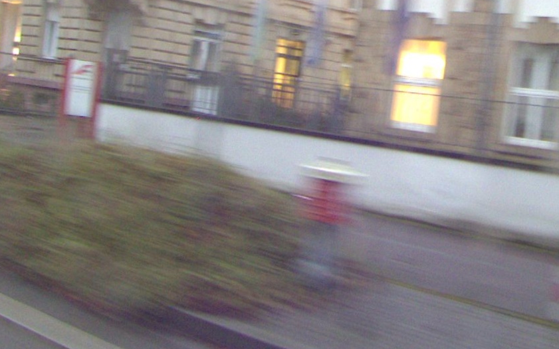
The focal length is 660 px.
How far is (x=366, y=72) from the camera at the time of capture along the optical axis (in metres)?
16.7

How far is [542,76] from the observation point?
14034 mm

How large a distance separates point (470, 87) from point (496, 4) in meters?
1.92

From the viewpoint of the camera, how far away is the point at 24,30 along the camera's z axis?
87.6 ft

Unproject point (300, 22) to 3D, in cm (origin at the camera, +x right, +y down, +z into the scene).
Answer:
(87, -582, 2592)

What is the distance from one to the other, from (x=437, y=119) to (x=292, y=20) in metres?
11.7

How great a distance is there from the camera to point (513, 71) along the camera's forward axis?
47.3 feet

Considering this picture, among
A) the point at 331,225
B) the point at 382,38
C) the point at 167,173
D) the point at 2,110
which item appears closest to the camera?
the point at 331,225

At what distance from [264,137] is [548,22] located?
23.6 ft

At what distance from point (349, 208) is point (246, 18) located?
20.4m

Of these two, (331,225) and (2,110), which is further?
(2,110)

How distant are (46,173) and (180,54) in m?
17.9

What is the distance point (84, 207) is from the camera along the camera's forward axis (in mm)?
6276

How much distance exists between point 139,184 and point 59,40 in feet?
67.7

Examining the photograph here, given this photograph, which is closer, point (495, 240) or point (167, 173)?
point (167, 173)

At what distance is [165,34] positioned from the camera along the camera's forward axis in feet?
79.2

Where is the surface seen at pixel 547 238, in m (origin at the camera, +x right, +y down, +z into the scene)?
(3.38, 0.80, 7.96)

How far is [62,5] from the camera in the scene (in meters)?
25.2

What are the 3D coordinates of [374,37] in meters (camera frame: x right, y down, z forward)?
(2.46, -3.40, 16.61)

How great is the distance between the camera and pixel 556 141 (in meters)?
14.3

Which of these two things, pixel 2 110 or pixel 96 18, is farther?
pixel 96 18

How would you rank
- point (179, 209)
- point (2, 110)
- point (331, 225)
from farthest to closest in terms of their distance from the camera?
point (2, 110) > point (179, 209) > point (331, 225)

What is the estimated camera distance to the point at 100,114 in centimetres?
1372
